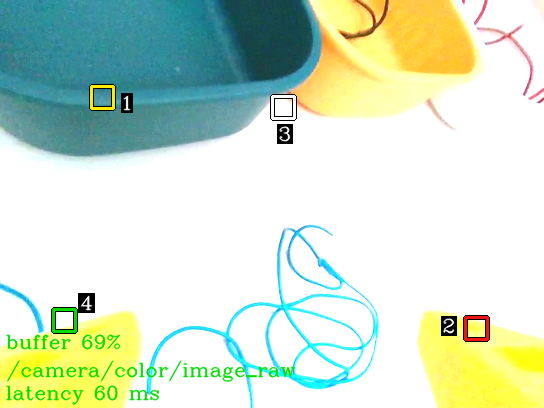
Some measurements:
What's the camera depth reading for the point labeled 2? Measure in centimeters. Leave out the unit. 7.8
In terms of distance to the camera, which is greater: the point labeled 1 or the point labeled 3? point labeled 3
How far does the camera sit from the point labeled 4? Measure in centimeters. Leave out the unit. 13.6
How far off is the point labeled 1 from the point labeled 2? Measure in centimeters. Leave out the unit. 12.5
